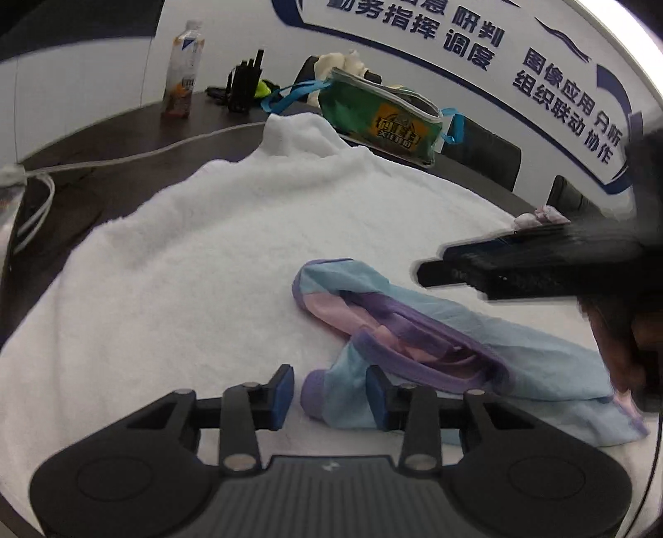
**Question:** Find the distance between pixel (x=175, y=154) and the white towel near (x=207, y=269).
Options: 0.257 meters | 0.402 meters | 0.628 meters | 0.164 meters
**Answer:** 0.257 meters

**Question:** What's the z-distance of the white towel near (x=207, y=269) from the camera?
Options: 0.036 meters | 0.216 meters | 0.065 meters | 0.119 meters
**Answer:** 0.216 meters

**Question:** Who's closer to the camera, the table near (x=103, y=174) or pixel (x=476, y=407)?
Options: the table near (x=103, y=174) | pixel (x=476, y=407)
**Answer:** pixel (x=476, y=407)

**Question:** Out of pixel (x=175, y=154) and pixel (x=458, y=81), which is closer in?
Options: pixel (x=458, y=81) | pixel (x=175, y=154)
**Answer:** pixel (x=175, y=154)

